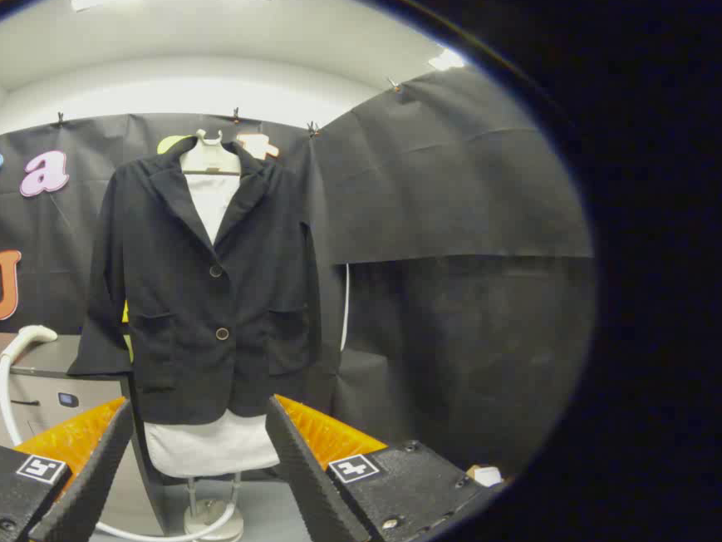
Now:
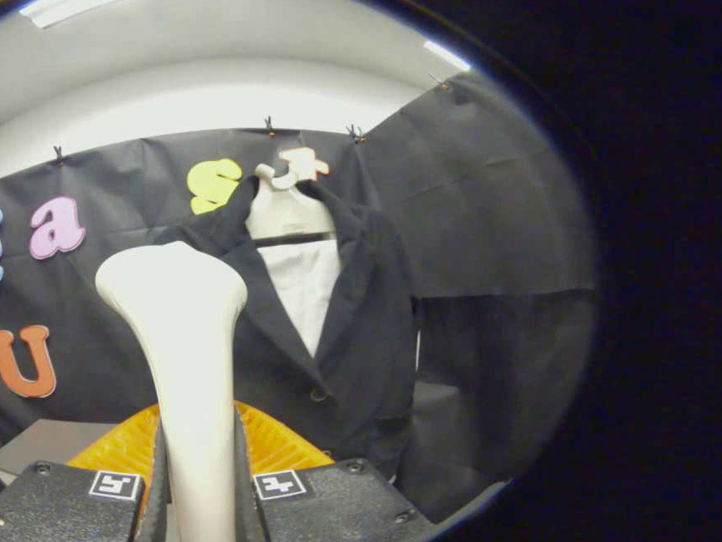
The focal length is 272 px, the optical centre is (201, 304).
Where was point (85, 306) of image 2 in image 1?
[56, 237]
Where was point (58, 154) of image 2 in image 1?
[60, 118]
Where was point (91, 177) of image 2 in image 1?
[82, 138]
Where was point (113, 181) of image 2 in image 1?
[99, 143]
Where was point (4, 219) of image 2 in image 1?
[4, 163]
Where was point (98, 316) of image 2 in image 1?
[66, 245]
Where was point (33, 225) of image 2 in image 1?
[27, 170]
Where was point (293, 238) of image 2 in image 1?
[211, 172]
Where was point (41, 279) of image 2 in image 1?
[24, 213]
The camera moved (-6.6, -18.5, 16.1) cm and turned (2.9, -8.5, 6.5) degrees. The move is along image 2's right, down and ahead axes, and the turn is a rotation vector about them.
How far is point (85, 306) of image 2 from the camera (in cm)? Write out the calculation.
In image 1: (56, 237)
Lens distortion: too large to triangulate
Depth by eye ≈ 77.2 cm
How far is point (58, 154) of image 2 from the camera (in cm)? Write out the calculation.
In image 1: (60, 118)
Lens distortion: too large to triangulate
Depth by eye ≈ 73.2 cm
